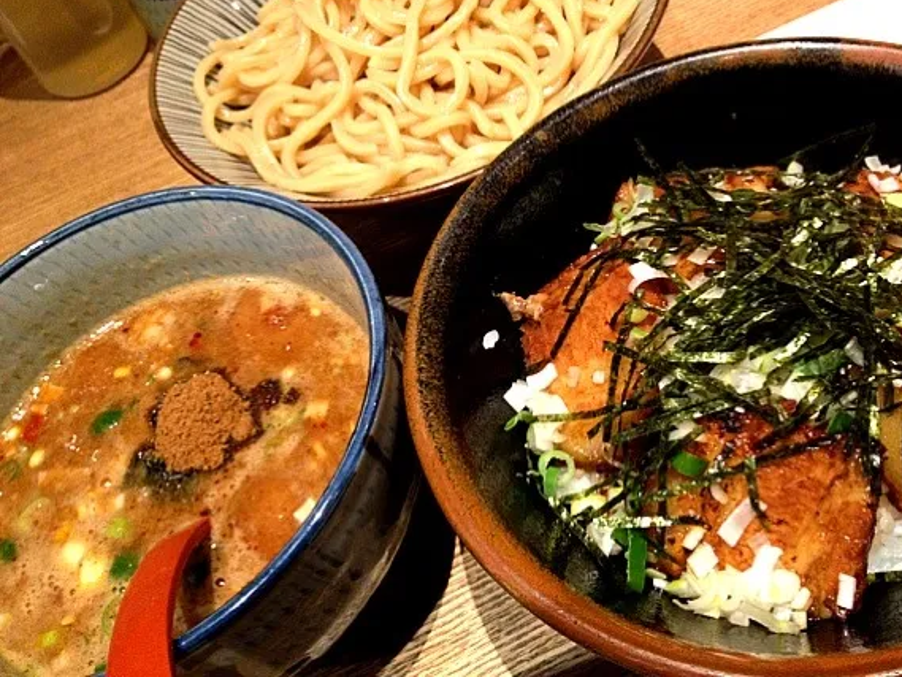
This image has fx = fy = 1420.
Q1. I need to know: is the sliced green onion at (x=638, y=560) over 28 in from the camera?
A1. No

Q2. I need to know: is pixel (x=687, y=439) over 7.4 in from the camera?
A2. Yes

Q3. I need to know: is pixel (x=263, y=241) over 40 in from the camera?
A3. No

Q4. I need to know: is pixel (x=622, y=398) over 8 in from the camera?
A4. Yes

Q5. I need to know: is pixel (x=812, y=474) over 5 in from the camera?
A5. Yes

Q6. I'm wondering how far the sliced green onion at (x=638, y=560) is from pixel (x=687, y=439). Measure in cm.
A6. 2.8

